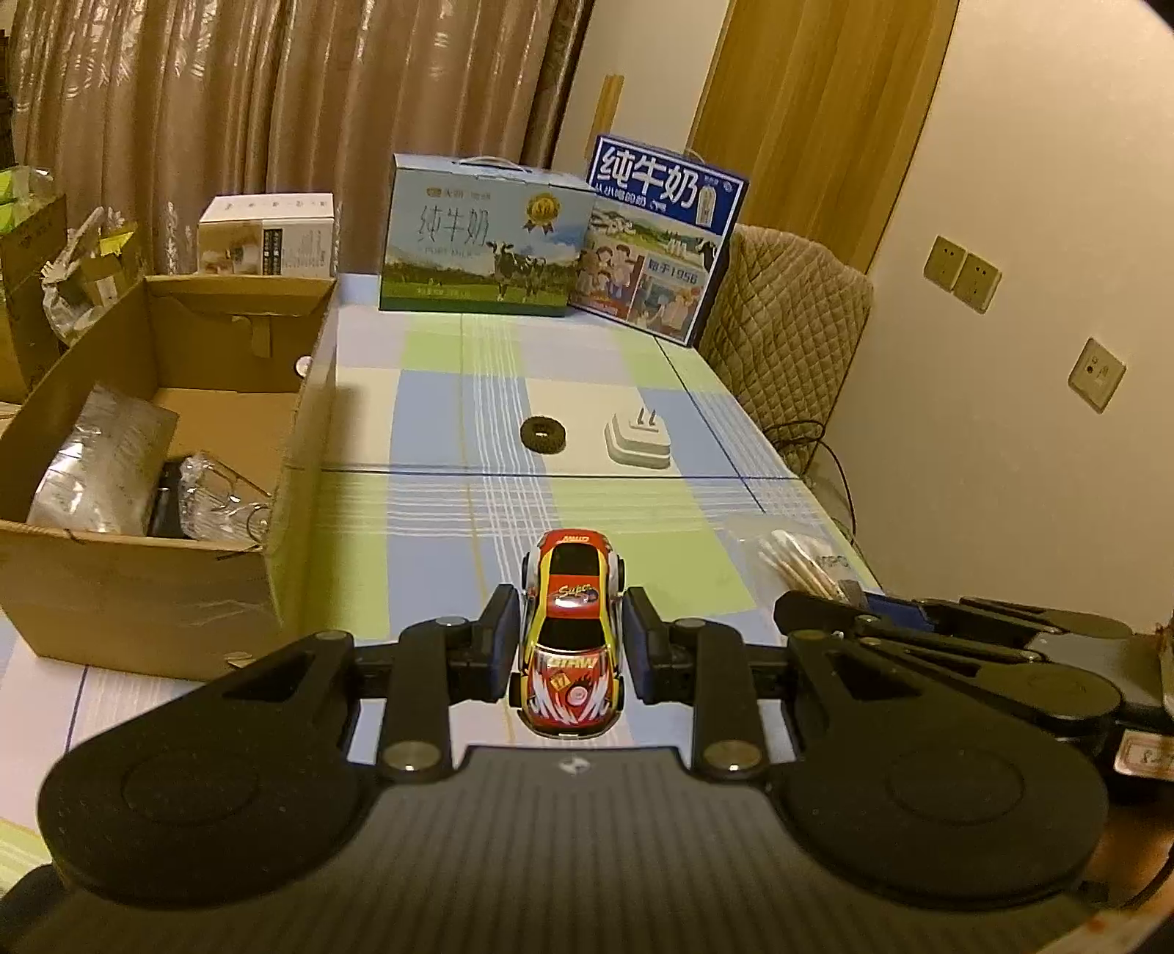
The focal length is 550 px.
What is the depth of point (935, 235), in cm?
83.4
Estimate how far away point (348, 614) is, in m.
0.343
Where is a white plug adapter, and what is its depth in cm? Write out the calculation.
Position in the image: (639, 442)
Edge pixels: (607, 451), (668, 433)
Span in the image = sqrt((668 - 607)^2 + (451 - 433)^2) = 64 px
Actual span ≈ 6.7 cm
Distance from the camera = focal length * actual span / span in the image = 550 * 6.7 / 64 = 57.6 cm
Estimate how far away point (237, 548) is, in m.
0.209
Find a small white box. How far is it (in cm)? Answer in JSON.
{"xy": [268, 235], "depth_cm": 56.1}
